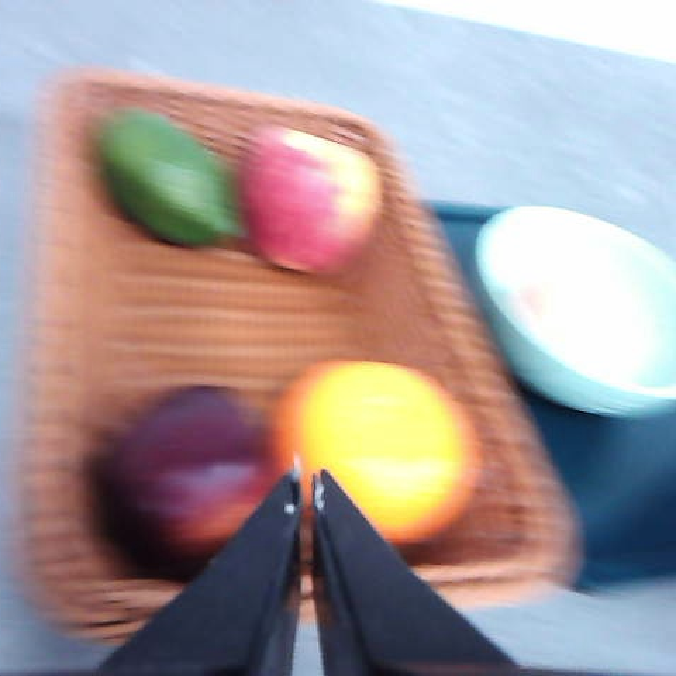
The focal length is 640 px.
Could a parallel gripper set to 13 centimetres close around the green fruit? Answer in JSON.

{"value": true}

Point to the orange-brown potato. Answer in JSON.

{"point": null}

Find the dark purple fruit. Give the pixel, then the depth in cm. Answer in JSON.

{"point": [189, 473], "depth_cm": 21.8}

